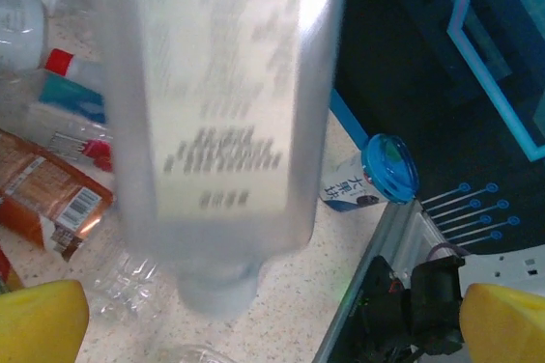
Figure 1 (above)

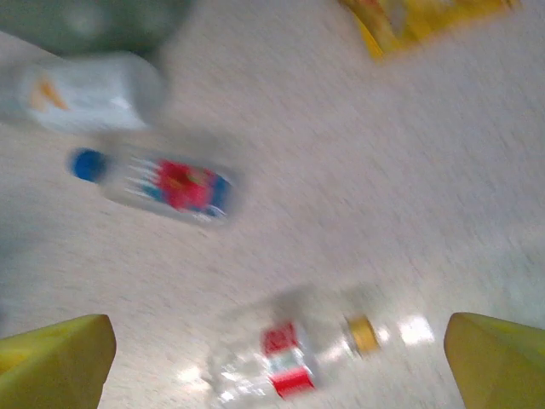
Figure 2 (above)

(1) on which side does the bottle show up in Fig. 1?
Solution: left
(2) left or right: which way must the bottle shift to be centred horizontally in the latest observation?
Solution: right
